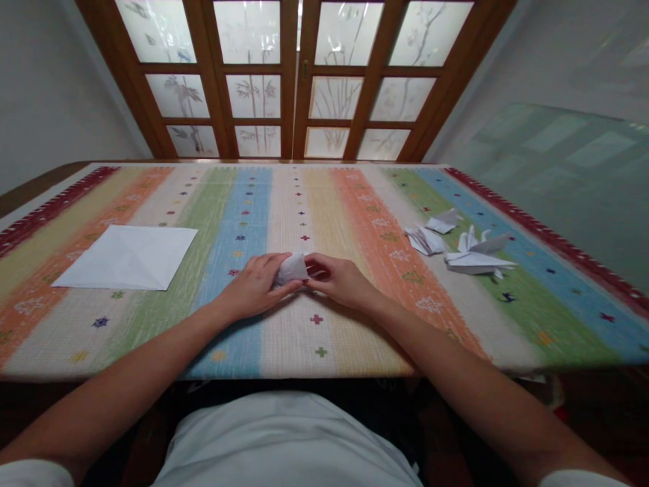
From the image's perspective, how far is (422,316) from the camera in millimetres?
428

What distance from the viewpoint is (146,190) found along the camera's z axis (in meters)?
0.61

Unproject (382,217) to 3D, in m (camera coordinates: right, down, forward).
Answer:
(0.145, -0.092, 0.641)

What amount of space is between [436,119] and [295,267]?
2367mm

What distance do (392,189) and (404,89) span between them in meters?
1.73

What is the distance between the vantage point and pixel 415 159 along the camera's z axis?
2.41 meters

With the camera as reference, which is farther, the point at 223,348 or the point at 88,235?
the point at 88,235

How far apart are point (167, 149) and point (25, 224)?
200.2cm

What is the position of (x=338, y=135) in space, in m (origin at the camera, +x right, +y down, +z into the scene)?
(0.109, -1.301, 2.145)

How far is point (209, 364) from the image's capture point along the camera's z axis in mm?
303

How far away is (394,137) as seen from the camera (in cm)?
223.8

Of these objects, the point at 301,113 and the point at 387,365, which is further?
the point at 301,113

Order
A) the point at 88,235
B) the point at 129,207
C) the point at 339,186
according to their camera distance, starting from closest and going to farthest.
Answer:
the point at 88,235
the point at 129,207
the point at 339,186

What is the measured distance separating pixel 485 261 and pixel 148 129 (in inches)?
101.36

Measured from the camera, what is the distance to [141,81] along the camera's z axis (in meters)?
1.48

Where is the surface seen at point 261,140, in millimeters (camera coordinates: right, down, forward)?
(-587, -1275, 2066)

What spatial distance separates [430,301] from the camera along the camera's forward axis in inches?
17.86

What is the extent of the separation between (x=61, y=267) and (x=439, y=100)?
8.284 feet

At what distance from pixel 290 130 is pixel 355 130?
581 mm

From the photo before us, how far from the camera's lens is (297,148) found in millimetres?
2177

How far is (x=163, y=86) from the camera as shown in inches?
60.50

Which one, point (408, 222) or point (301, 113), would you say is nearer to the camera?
point (408, 222)

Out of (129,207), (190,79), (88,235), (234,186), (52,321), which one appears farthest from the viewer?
(190,79)
